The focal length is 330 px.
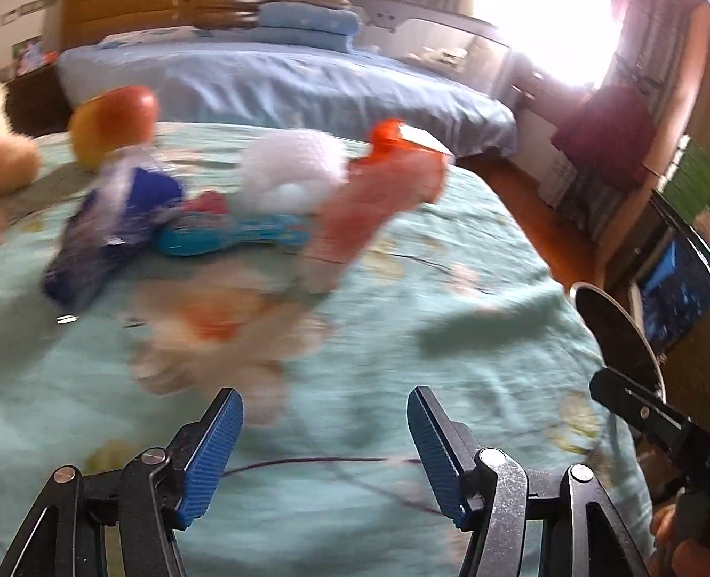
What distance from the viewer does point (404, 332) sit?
18.4 centimetres

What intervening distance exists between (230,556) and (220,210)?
0.212 m

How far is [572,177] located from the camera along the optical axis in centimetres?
186.4

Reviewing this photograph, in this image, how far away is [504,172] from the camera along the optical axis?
86.15 inches

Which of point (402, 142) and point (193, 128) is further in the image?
point (193, 128)

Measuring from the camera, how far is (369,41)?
1.818 meters

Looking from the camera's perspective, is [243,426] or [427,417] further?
[243,426]

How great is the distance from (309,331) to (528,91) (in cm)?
273.4

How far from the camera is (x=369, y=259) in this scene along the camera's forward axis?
8.86 inches

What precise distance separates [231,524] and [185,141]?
13.49 inches

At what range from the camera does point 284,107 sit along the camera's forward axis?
0.462 m

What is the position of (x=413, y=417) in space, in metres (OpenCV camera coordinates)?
(0.021, 0.044, 0.107)

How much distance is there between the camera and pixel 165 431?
0.367 ft

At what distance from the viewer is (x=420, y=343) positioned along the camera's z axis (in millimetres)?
181

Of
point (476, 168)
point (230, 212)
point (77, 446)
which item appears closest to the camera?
point (77, 446)

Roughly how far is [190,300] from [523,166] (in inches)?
107.18

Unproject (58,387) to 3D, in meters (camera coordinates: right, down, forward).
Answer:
(-0.139, 0.045, 0.103)

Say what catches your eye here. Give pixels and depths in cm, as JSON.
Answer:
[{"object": "bed", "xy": [391, 535], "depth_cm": 10.6}]
